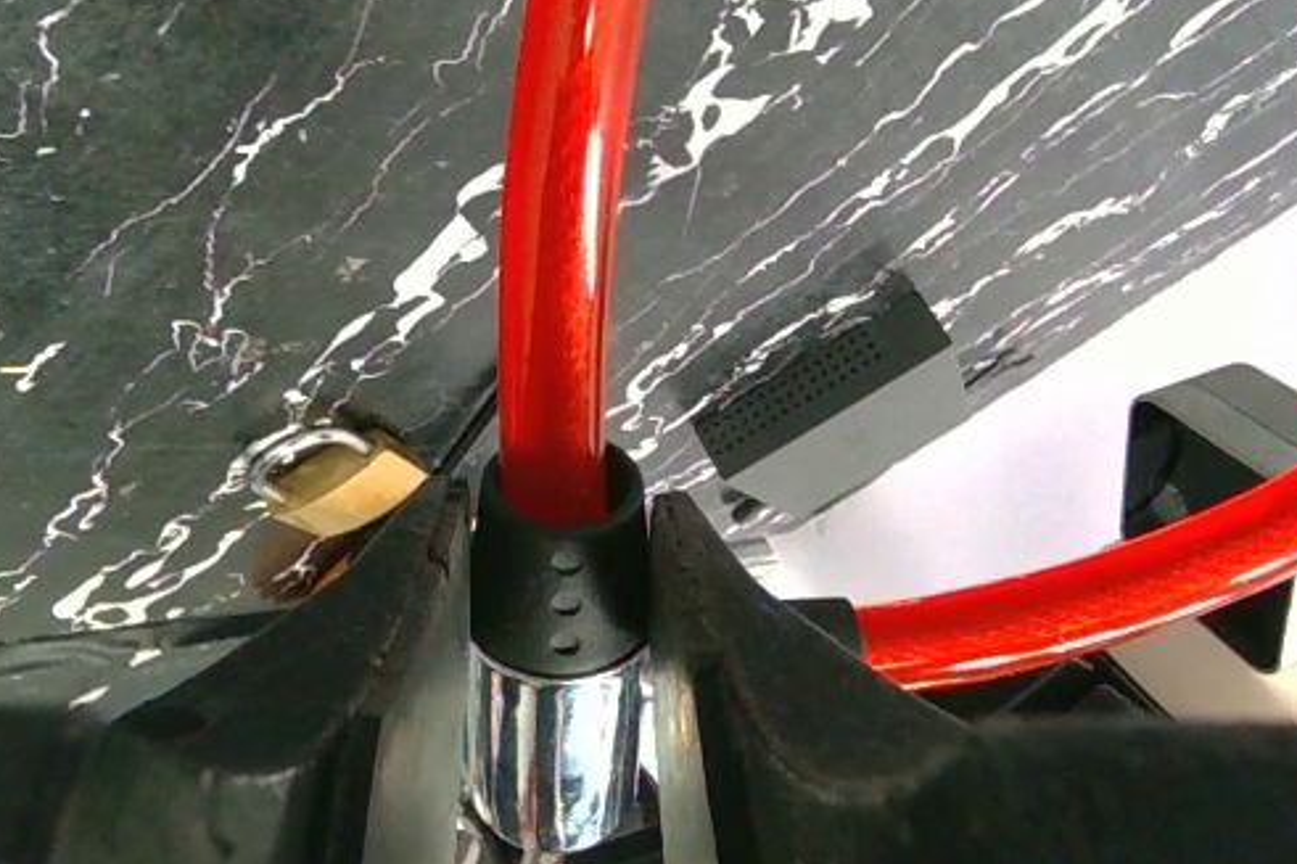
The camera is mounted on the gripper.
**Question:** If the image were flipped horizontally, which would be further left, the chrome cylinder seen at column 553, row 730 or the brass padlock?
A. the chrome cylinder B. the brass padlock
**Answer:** A

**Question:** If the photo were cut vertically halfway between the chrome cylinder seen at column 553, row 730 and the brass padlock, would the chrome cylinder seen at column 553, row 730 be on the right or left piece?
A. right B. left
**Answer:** A

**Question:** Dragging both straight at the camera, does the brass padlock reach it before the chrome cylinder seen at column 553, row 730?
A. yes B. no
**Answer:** B

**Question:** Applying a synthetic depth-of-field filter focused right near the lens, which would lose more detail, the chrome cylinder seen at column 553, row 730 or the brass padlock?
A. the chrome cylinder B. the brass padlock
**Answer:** B

